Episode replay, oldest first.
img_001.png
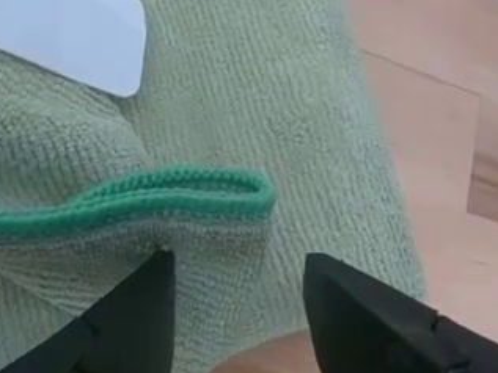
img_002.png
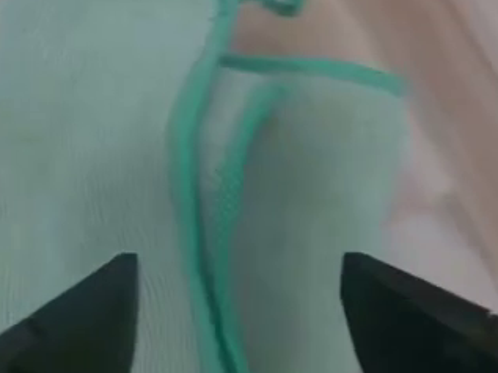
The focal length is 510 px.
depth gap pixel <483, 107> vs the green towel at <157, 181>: 2.6 centimetres
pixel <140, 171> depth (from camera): 17.0 centimetres
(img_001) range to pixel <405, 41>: 18.6 centimetres
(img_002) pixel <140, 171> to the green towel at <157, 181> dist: 0.7 centimetres
